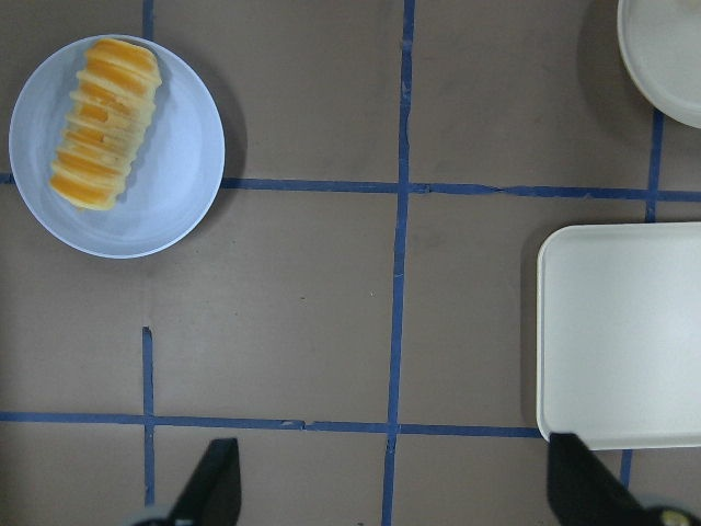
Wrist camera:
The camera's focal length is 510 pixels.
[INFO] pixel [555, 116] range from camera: 18.9 inches
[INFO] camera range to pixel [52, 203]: 18.9 inches
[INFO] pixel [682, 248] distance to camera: 19.2 inches
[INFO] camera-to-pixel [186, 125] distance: 19.0 inches
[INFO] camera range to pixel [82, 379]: 20.2 inches
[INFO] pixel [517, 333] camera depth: 19.8 inches
